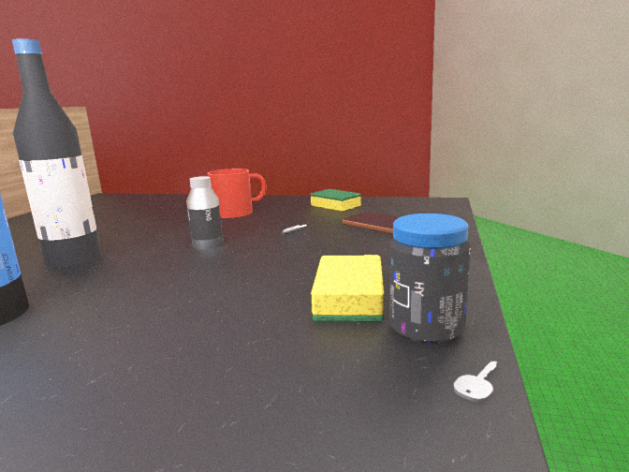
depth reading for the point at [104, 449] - 28.7 cm
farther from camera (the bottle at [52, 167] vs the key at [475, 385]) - The bottle
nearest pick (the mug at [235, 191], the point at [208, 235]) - The point at [208, 235]
